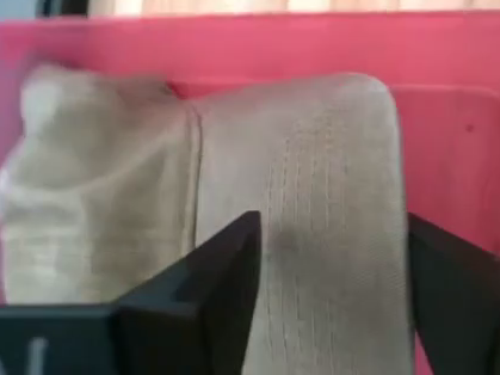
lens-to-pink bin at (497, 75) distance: 171 millimeters.
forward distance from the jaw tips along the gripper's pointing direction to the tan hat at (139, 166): 41 millimeters.
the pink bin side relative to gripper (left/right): Right.
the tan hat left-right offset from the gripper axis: 70 millimeters to the left.
